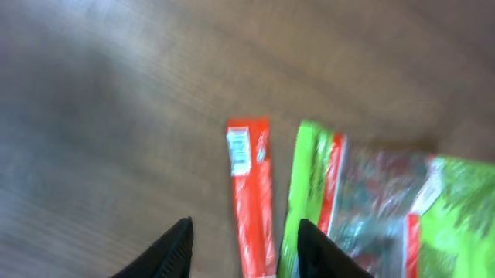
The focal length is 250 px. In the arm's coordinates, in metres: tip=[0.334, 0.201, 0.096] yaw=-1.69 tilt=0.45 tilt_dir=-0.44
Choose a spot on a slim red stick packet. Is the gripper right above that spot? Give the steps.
Slim red stick packet: pixel (251, 192)
Going straight down, the gripper lands at: (225, 180)
Error right in the picture ≈ 0.021 m
Error up in the picture ≈ -0.011 m
Picture right, in the arm's axes = (cos(yaw), sin(yaw)) = (cos(-1.69), sin(-1.69)) = (-0.119, -0.993)
Picture up, in the arm's axes = (-sin(yaw), cos(yaw)) = (0.993, -0.119)
Move = error right × picture right + error up × picture up = 0.021 × (-0.119, -0.993) + (-0.011) × (0.993, -0.119) = (-0.013, -0.020) m
New position = tip + move = (0.334, 0.201) + (-0.013, -0.020) = (0.321, 0.181) m
Length of the move = √((-0.013)² + (-0.020)²) = 0.024 m
Lined up (within 0.02 m)? 0.024 ≥ 0.02, so no
